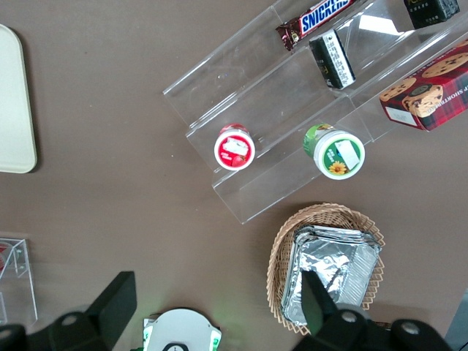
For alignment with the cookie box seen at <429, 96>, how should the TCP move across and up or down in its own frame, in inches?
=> Right: 8.4 inches, then up: 4.7 inches.
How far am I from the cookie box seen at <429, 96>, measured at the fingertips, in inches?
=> 11.5 inches.
